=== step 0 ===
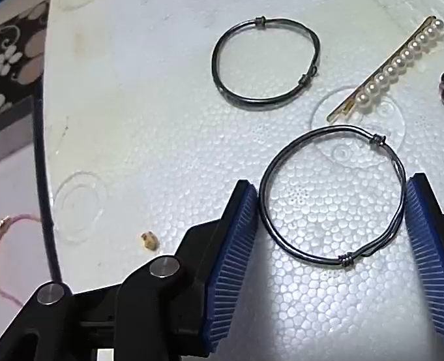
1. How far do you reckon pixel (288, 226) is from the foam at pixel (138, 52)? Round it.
11 cm.
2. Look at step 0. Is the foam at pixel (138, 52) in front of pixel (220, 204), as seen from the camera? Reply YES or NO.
NO.
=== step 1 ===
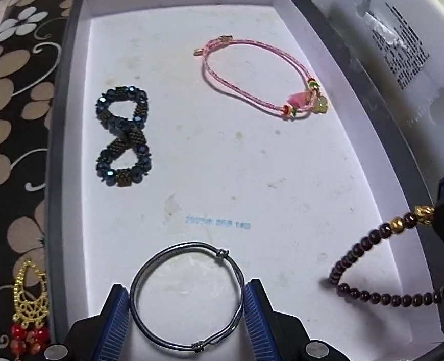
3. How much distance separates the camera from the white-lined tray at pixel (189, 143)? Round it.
17 cm.
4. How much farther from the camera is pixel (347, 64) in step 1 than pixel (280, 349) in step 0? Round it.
6 cm.
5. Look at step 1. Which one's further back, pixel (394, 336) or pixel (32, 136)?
Pixel (32, 136).
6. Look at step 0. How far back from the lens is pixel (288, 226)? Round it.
13 cm.
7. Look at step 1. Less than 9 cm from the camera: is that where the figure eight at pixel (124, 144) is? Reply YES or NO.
NO.
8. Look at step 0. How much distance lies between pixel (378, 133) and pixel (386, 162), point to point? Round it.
1 cm.
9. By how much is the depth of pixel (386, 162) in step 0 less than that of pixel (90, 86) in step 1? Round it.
6 cm.
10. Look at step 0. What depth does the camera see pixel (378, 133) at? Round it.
13 cm.
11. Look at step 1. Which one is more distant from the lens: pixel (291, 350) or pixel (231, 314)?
Pixel (231, 314).
